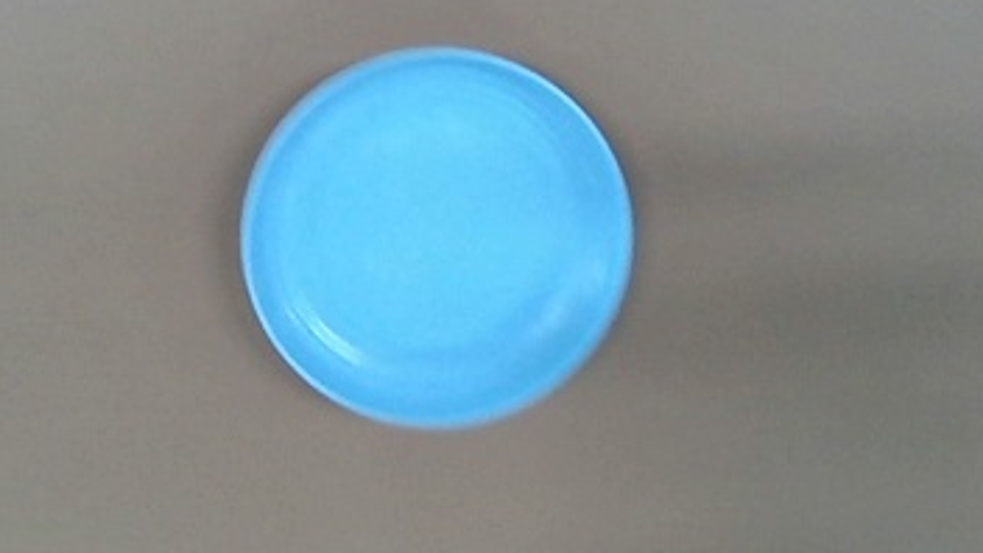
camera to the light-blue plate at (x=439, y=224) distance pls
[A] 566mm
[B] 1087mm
A
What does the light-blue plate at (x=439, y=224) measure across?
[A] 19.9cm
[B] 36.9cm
A
